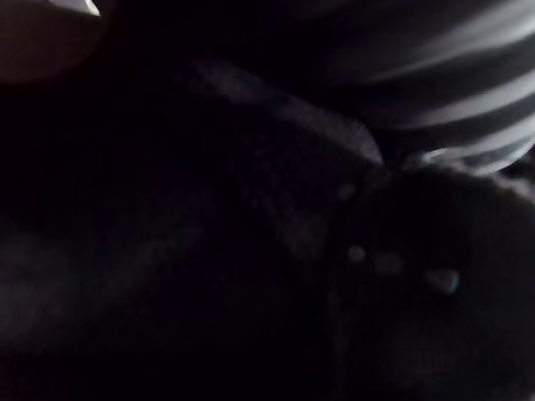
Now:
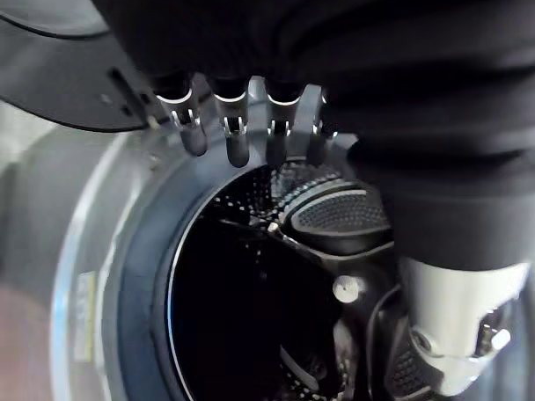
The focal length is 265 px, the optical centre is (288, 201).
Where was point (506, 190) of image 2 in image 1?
moved
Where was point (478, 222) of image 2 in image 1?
on the gripper
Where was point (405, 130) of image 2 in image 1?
on the gripper
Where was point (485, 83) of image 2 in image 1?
on the gripper
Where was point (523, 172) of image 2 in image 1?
moved
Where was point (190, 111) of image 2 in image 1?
out of view
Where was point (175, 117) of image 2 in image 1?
out of view
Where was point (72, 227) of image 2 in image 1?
out of view
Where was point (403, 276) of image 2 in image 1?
on the gripper
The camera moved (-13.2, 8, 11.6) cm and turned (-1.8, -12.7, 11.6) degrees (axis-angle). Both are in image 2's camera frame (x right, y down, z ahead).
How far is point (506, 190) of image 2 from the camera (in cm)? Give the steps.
Same point in image 1: it moved, so can't triangulate
Depth by eye ≈ 5.6 cm
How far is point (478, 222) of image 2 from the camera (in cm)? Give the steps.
Same point in image 1: it moves with the camera, so can't triangulate
Depth by eye ≈ 5.9 cm
